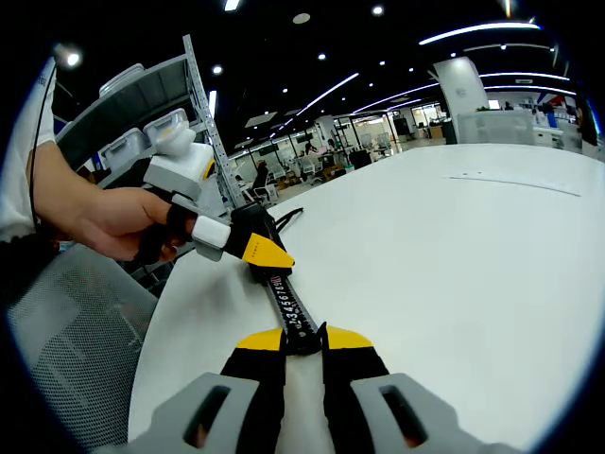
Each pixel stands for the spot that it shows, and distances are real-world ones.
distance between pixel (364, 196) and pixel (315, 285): 26.2 cm.
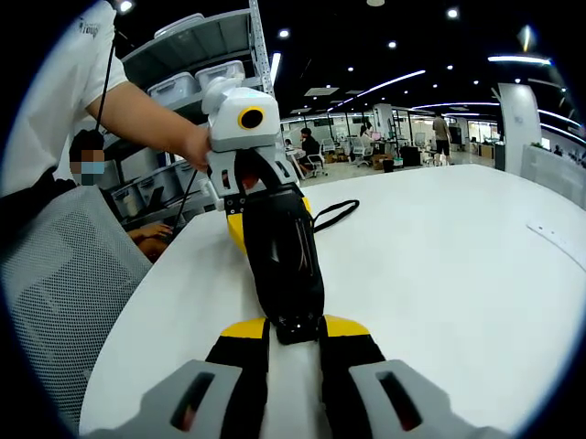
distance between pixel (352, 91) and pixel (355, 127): 111.5 cm.
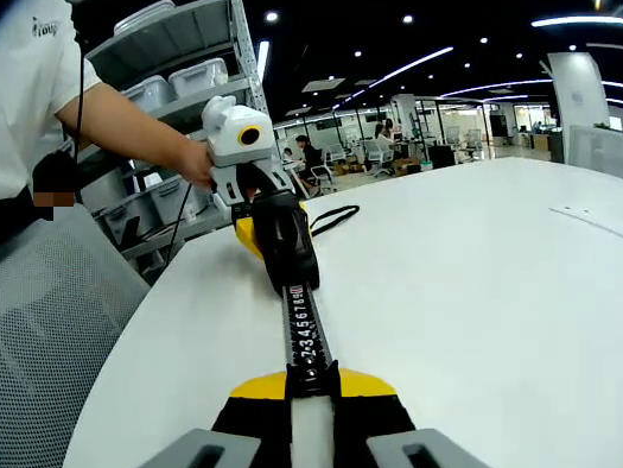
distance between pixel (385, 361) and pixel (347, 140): 579.2 cm.
